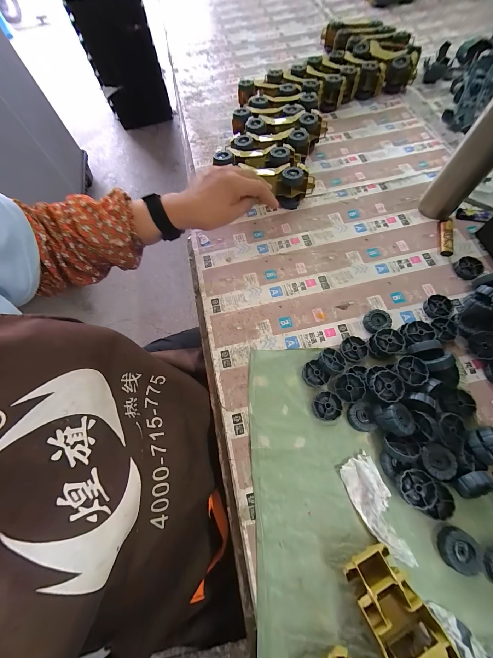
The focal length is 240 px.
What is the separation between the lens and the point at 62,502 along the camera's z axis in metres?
0.17

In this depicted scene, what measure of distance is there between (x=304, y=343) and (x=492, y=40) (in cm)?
100.4

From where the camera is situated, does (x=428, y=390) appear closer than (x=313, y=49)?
Yes

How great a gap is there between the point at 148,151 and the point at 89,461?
8.065ft

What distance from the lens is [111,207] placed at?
13.32 inches

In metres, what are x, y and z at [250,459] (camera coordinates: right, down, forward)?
(0.005, 0.170, 0.315)

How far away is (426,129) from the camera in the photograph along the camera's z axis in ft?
1.90

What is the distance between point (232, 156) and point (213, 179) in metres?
0.20

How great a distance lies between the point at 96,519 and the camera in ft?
0.60

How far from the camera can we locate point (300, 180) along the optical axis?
1.531ft

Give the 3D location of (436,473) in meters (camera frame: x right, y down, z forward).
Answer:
(0.222, 0.168, 0.281)

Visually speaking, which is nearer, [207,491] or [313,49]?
[207,491]

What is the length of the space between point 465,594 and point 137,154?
2.62m

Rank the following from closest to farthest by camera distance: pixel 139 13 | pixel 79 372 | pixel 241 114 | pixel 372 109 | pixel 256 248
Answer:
pixel 79 372
pixel 256 248
pixel 241 114
pixel 372 109
pixel 139 13

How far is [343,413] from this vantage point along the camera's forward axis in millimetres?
330

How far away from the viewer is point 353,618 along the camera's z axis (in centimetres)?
25.3

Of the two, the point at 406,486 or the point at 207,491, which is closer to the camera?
the point at 406,486

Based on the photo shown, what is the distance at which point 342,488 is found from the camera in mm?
297

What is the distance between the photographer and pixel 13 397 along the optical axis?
0.550 ft

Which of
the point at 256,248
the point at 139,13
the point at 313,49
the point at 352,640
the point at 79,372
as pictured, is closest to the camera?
the point at 79,372

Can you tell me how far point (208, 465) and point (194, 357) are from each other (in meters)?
0.18

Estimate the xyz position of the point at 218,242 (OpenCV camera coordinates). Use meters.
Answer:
(-0.055, -0.167, 0.467)

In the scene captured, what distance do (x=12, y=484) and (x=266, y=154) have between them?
59.1 centimetres
